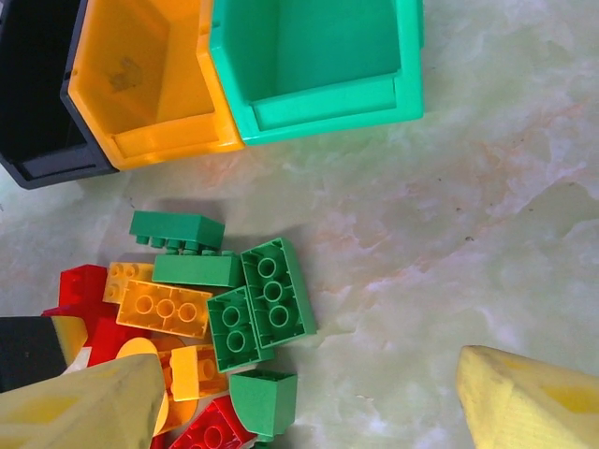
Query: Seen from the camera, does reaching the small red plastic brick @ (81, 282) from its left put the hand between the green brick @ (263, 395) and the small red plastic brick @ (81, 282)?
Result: No
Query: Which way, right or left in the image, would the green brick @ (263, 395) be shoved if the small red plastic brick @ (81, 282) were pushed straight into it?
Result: Right
